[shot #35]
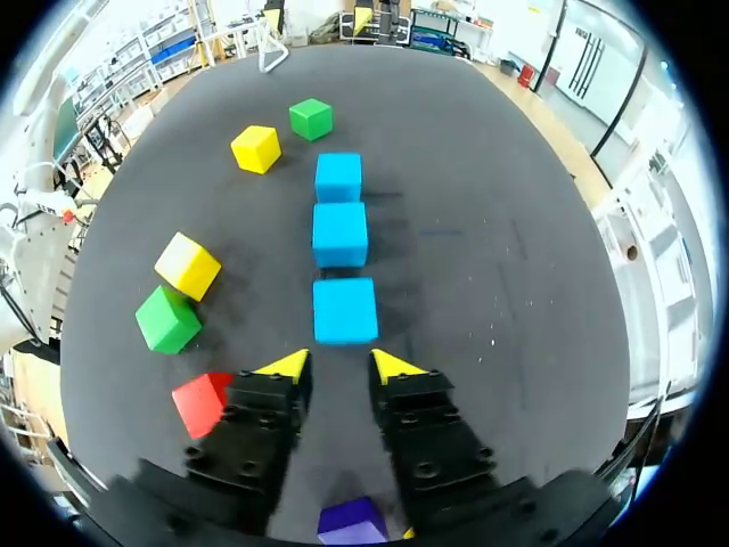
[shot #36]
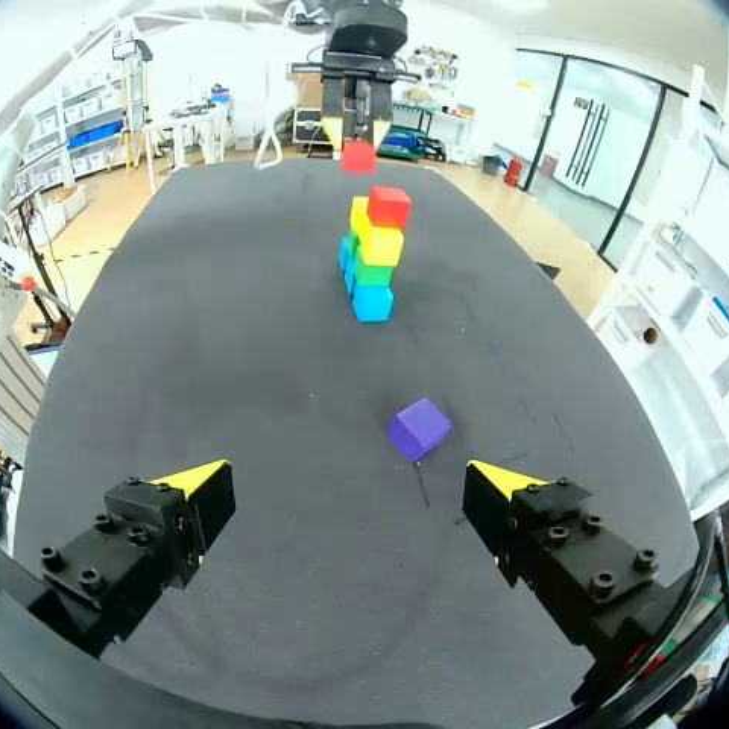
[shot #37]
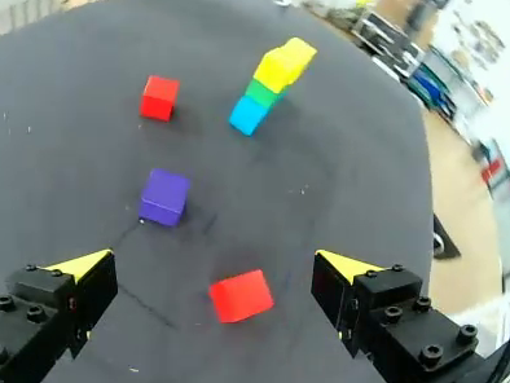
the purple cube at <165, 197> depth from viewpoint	190mm
